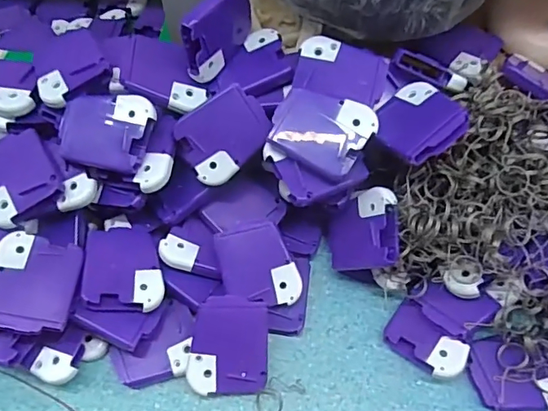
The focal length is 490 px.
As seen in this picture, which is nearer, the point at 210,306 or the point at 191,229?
the point at 210,306

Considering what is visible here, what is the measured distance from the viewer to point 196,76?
33.7 cm

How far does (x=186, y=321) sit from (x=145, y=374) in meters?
0.04

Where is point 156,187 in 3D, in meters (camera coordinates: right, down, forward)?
(-0.080, -0.012, 0.325)

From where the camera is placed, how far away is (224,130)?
0.33m

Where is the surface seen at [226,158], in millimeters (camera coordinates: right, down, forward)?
(-34, -32, 335)

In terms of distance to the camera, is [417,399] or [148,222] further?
[148,222]

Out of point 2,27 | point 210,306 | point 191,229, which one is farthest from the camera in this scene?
point 2,27

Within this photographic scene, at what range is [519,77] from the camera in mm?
349

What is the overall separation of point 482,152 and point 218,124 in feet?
0.58

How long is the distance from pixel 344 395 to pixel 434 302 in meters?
0.09

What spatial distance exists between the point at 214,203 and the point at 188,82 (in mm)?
90

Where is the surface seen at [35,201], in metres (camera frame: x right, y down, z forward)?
(-0.159, -0.002, 0.316)

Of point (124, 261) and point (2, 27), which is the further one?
point (2, 27)

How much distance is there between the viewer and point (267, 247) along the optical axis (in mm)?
341

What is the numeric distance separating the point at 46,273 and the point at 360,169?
21.6cm

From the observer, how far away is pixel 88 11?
1.647 ft

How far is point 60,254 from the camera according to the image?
1.027ft

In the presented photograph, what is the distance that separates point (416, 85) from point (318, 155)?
8.6cm

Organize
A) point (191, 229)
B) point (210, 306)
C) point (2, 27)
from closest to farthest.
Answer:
1. point (210, 306)
2. point (191, 229)
3. point (2, 27)

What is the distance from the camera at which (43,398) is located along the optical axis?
32.4 cm

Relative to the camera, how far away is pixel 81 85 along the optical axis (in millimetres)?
333

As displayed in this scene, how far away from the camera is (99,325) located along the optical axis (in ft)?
1.02
